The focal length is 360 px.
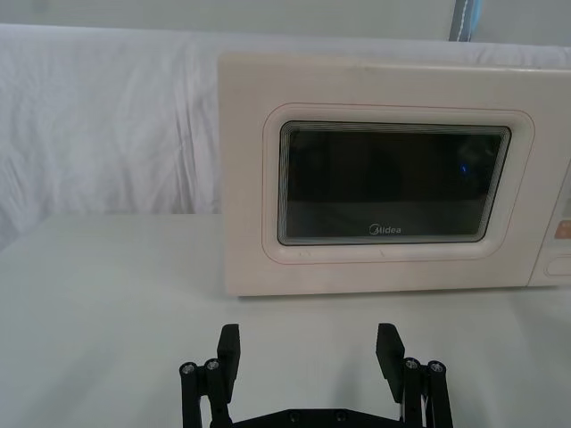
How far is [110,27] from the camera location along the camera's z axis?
786 mm

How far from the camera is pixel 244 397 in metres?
0.290

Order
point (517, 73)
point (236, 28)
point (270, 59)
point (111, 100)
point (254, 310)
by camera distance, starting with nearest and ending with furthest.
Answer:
1. point (270, 59)
2. point (517, 73)
3. point (254, 310)
4. point (111, 100)
5. point (236, 28)

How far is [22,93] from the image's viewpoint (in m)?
0.602

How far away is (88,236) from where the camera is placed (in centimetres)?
54.5

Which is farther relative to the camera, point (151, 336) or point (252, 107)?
point (151, 336)

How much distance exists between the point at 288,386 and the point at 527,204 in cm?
30.7

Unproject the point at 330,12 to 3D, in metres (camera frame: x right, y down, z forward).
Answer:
(0.100, -0.479, 0.830)

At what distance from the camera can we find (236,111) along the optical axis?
11.89 inches

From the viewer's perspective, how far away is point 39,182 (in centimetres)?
65.7

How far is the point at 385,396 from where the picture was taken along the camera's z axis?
0.293 meters

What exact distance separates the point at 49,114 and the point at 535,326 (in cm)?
78.5

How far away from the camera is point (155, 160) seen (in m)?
0.666

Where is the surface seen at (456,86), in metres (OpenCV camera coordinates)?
(0.151, -0.115, 0.315)

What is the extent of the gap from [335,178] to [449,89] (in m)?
0.128

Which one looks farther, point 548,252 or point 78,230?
point 78,230

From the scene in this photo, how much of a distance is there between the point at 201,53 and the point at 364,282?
0.476m

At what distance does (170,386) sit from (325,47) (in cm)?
56.9

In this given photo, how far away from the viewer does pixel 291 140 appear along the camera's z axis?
32.3 cm

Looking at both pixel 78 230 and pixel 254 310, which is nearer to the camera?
pixel 254 310

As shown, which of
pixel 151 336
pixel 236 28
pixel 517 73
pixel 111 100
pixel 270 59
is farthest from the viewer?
pixel 236 28

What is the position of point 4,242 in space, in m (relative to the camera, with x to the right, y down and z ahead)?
(-0.554, 0.053, 0.685)

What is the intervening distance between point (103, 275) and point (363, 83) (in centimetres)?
38.8
